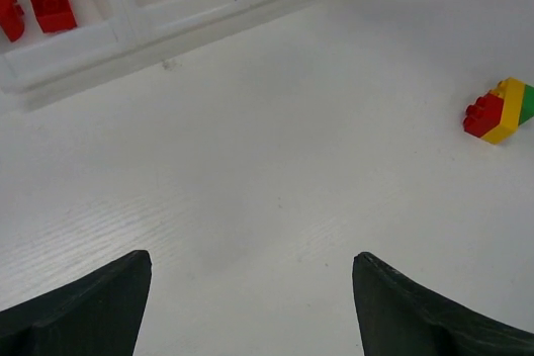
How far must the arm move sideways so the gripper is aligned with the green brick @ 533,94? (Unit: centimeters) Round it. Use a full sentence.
Taken left-right from the claw, the green brick @ 533,94 is located 29 centimeters to the right.

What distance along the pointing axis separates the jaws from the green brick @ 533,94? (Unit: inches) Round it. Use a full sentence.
The axial distance from the jaws to the green brick @ 533,94 is 11 inches.

